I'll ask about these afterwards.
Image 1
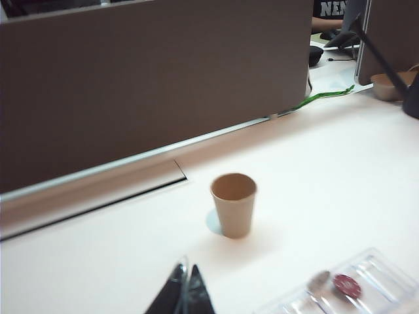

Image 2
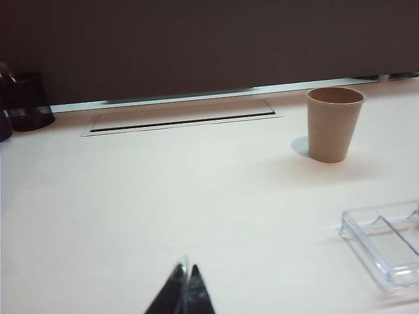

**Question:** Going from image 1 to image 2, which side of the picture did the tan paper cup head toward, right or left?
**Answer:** right

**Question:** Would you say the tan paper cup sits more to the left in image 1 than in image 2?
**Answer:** yes

